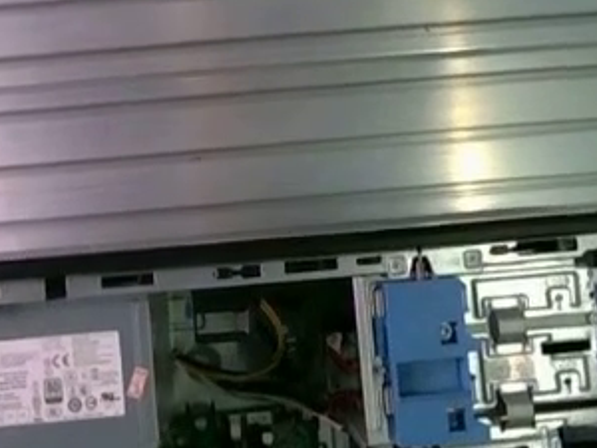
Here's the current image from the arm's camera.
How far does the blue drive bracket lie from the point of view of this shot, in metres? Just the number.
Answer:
0.392
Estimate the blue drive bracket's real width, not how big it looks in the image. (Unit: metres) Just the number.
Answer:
0.042
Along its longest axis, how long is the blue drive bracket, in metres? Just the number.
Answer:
0.081
